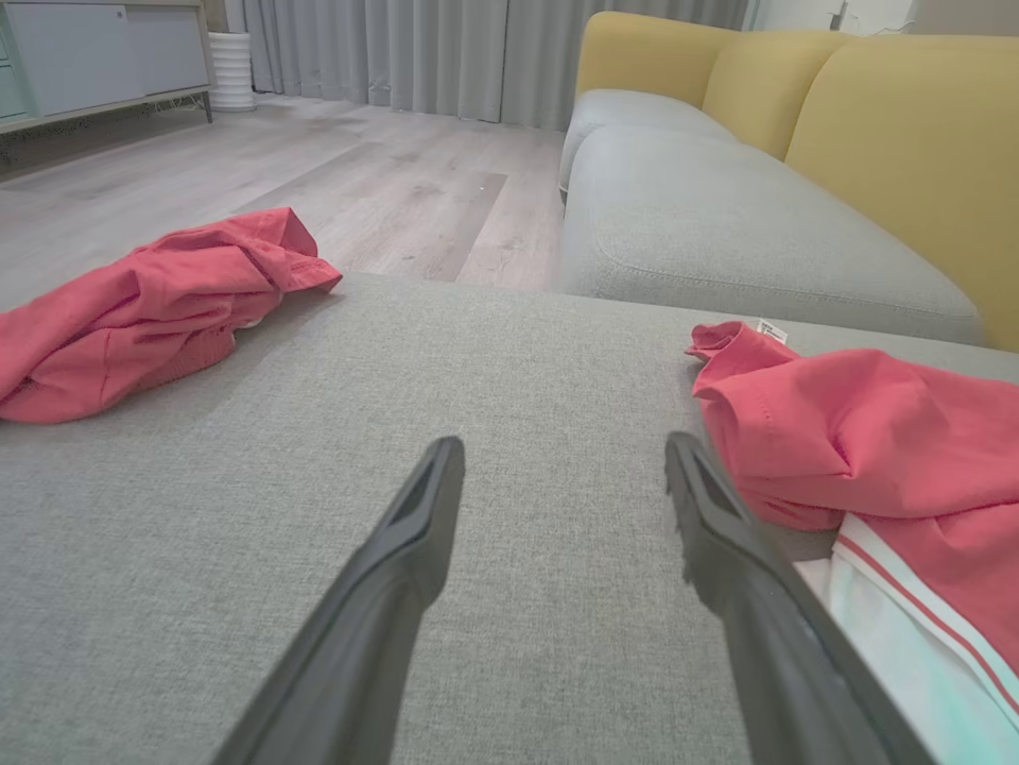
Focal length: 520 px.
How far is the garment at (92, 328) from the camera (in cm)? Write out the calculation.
Actual size ≈ 6.3 cm
Edge pixels: (71, 282), (123, 396)
Size in the image = √((123 - 71)² + (396 - 282)²) = 125 px
Distance = focal length × actual size / size in the image = 520 × 6.3 / 125 = 26.2 cm
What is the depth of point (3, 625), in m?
0.175
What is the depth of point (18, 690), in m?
0.161
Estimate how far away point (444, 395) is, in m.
0.300
